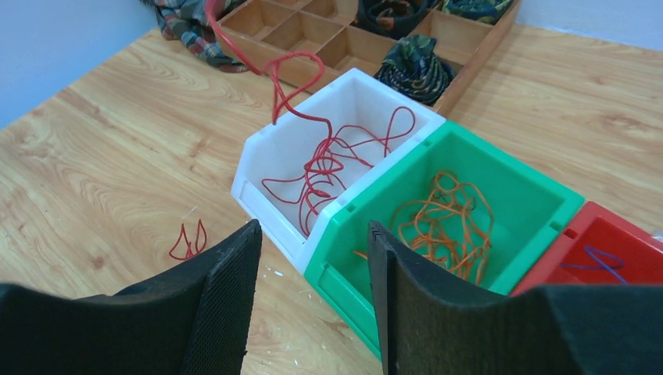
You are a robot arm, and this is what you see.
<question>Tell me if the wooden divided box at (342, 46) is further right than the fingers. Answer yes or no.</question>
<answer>yes</answer>
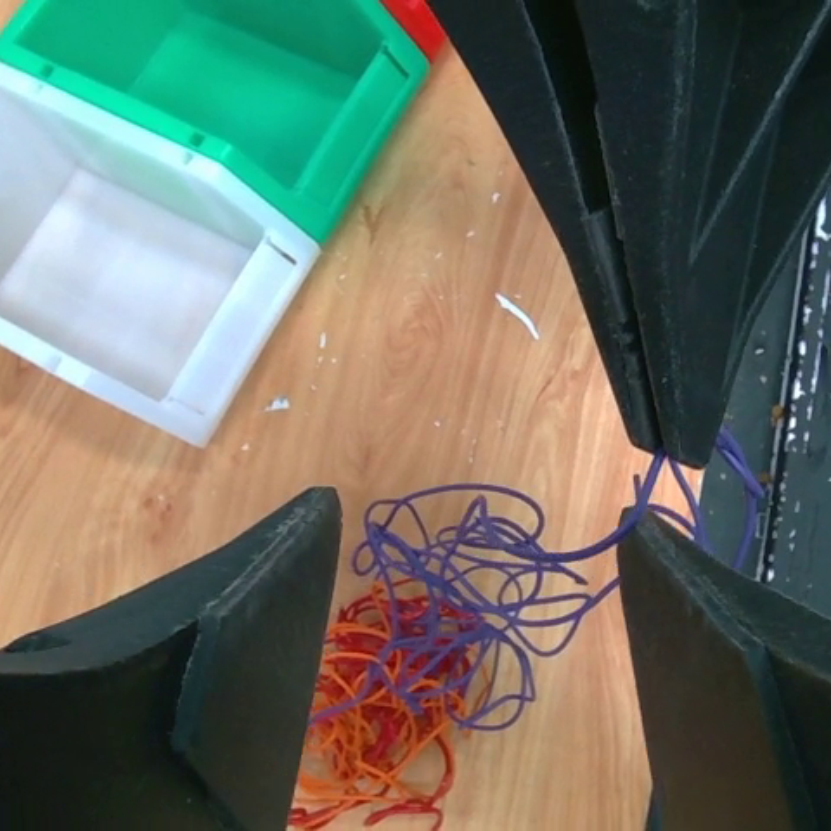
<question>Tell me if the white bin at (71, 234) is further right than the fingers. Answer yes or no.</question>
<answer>no</answer>
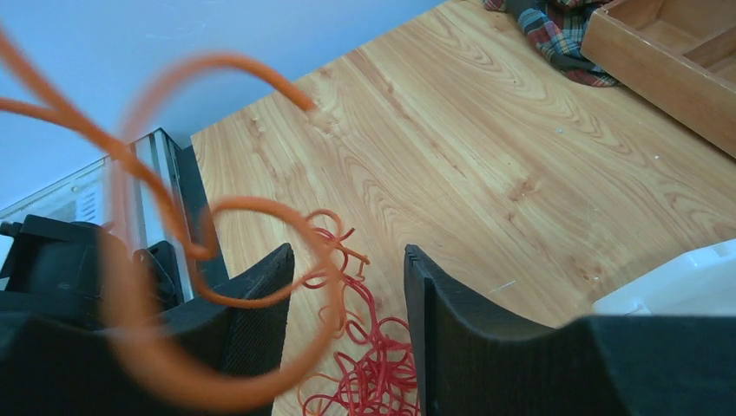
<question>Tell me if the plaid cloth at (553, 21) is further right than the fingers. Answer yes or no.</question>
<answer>yes</answer>
